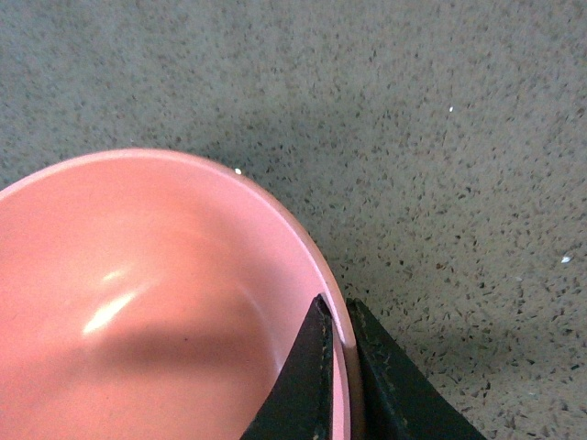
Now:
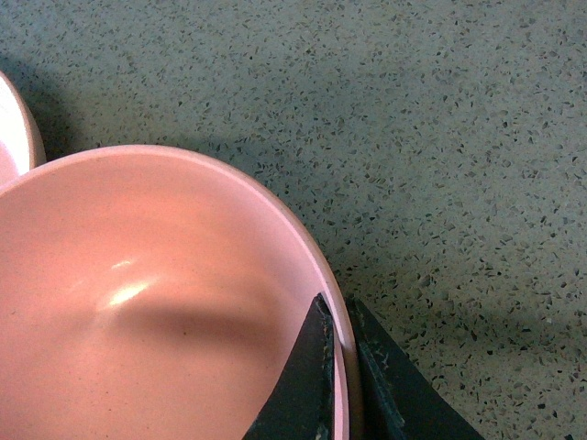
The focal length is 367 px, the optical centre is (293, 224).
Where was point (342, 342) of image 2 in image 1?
moved
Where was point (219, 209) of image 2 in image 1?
moved
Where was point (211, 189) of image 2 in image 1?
moved
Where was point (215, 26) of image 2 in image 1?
out of view
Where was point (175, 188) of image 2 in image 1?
moved
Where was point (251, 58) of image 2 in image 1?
out of view
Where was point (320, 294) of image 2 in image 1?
on the gripper
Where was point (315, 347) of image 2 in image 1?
on the gripper
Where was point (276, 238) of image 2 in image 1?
moved
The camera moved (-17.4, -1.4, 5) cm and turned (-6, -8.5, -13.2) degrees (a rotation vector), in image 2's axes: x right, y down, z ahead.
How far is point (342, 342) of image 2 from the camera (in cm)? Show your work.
Match in image 1: it moved, so can't triangulate
Estimated depth: about 8.2 cm
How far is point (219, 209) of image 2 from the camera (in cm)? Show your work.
Match in image 1: it moved, so can't triangulate
Estimated depth: about 10.9 cm
